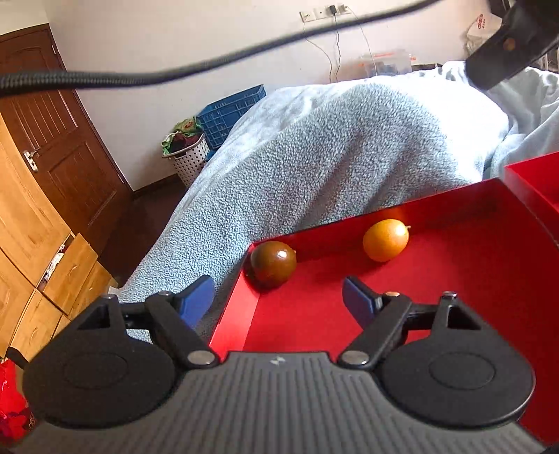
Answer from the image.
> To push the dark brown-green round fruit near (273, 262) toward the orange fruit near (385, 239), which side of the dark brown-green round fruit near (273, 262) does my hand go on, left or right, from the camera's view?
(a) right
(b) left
(b)
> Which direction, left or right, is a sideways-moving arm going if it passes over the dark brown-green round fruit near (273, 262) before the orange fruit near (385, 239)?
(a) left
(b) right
(b)
